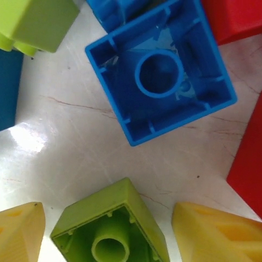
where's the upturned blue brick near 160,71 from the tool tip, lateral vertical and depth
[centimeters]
1.6 centimetres to the right, 6.0 centimetres up and 0.1 centimetres forward
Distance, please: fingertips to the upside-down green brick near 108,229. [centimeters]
Around 1.5 centimetres
